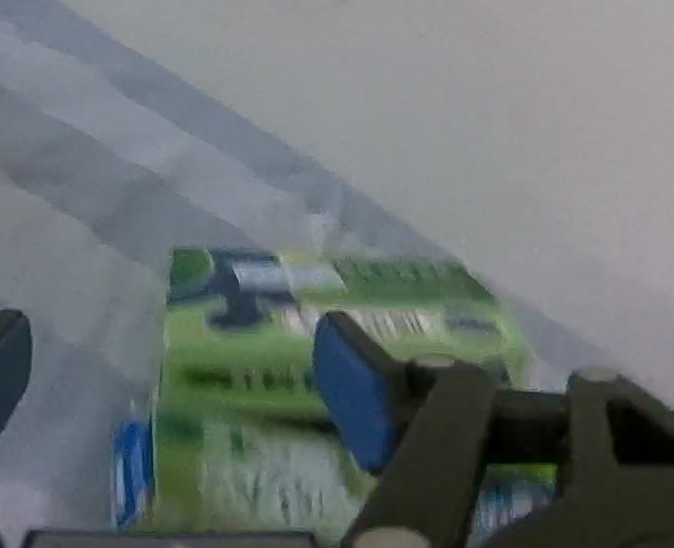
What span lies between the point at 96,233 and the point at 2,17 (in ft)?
0.524

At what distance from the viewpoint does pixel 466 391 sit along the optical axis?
0.099 m

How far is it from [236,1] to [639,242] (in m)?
0.304

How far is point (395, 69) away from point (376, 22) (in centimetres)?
3.0

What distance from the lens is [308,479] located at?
217 mm

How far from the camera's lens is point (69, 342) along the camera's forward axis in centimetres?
25.4

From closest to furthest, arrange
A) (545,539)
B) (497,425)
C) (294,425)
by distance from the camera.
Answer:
(545,539), (497,425), (294,425)

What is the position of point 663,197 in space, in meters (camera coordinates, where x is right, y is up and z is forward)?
(0.216, 0.042, 0.454)

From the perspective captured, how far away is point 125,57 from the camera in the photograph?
0.406m

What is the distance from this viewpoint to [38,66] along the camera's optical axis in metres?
0.352

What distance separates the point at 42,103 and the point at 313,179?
0.542 feet

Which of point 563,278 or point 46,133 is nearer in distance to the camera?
point 46,133

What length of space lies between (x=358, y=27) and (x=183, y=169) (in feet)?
0.428

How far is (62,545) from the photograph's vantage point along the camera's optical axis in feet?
0.205

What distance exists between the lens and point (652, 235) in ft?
1.544

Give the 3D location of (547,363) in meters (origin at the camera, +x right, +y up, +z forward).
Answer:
(0.135, -0.059, 0.460)

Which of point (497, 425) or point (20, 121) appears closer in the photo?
point (497, 425)

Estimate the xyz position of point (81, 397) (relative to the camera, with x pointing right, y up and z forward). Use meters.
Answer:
(-0.086, -0.044, 0.242)

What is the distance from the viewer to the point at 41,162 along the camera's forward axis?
12.14 inches

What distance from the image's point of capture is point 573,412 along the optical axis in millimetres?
92

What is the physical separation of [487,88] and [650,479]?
370 millimetres

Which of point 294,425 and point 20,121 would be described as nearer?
point 294,425

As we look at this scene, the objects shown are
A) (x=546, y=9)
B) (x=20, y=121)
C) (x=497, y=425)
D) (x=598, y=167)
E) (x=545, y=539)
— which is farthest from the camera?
(x=598, y=167)
